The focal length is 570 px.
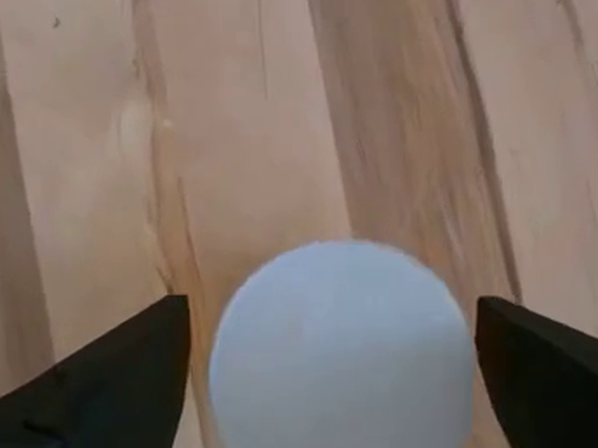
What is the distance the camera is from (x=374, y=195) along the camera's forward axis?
0.158m

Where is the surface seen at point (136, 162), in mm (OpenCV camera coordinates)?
(-45, -17, 155)

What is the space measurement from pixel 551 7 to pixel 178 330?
13.8 centimetres

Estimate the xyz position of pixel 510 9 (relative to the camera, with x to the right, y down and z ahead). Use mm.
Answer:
(60, -61, 161)

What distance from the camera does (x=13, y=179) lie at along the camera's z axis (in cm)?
15.4

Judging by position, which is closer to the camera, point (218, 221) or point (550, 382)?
point (550, 382)

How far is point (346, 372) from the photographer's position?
0.095 metres

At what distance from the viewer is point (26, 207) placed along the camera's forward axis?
0.154 m

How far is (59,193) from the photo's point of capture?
154 mm

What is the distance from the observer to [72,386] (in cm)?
6.9

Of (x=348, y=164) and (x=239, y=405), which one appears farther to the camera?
(x=348, y=164)

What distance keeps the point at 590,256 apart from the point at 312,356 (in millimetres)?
103

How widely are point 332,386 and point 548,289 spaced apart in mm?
91

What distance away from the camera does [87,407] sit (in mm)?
65

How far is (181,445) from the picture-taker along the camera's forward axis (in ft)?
0.503

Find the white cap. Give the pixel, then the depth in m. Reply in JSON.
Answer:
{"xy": [341, 375], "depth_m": 0.095}

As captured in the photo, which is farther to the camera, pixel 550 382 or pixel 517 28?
pixel 517 28

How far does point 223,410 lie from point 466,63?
11.7 centimetres
